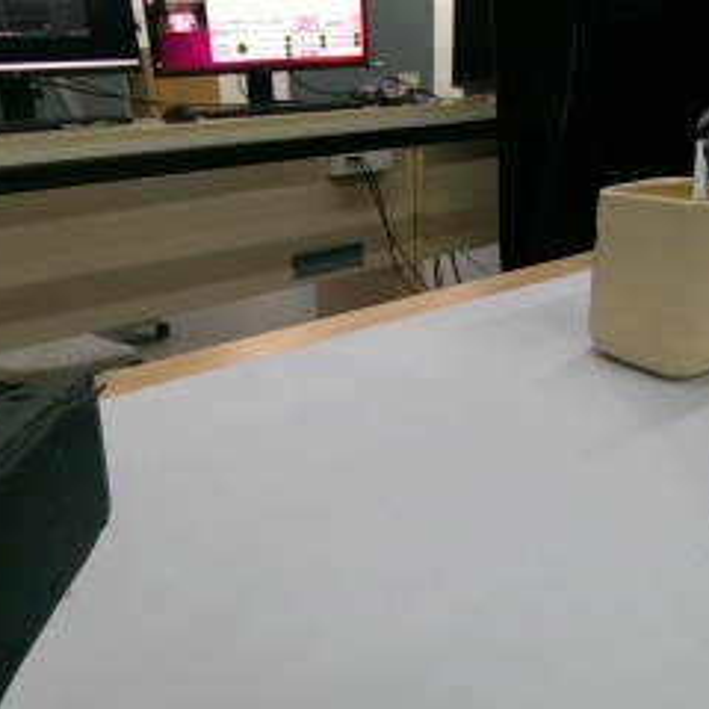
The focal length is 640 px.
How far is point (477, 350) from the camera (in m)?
0.453
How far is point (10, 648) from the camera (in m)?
0.069
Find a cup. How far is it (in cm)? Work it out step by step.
Pixel: (680, 273)
Opposite edges: (671, 377), (691, 195)
Size in pixels = √((691 - 671)² + (377 - 195)²) = 183 px
True size ≈ 10.8 cm
Depth = focal length · true size / size in pixels = 640 · 10.8 / 183 = 37.8 cm
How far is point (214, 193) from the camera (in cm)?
146.9
